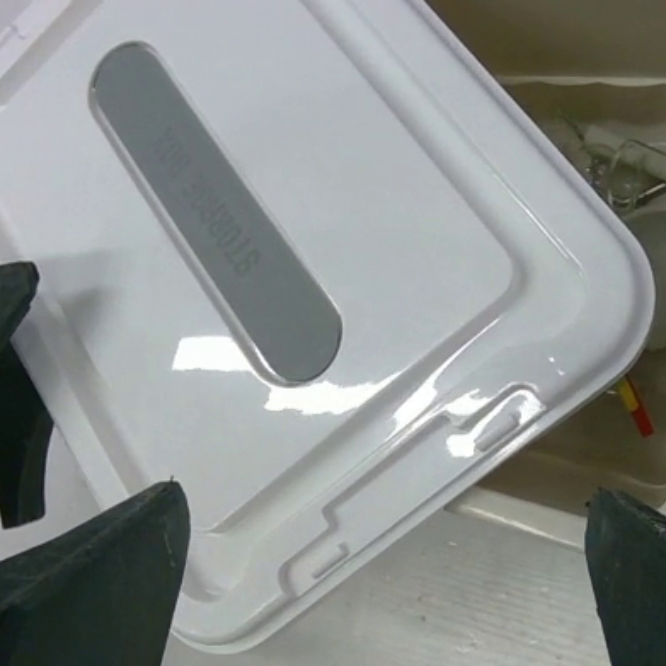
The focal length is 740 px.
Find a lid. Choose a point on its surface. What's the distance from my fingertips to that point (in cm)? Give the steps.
Where the fingertips would meet: pixel (384, 498), depth ≈ 14.9 cm
Lid: pixel (343, 298), depth ≈ 25.8 cm
Forward = object depth - fingertip depth = 25.8 - 14.9 = 10.9 cm
Right of the fingertips ≈ -1.7 cm
Down from the fingertips ≈ -5.6 cm
Distance = √(forward² + right² + down²) = √(10.9² + (-1.7)² + (-5.6)²) = 12.4 cm
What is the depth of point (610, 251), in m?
0.229
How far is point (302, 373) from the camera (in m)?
0.260
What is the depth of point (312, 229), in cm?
26.3
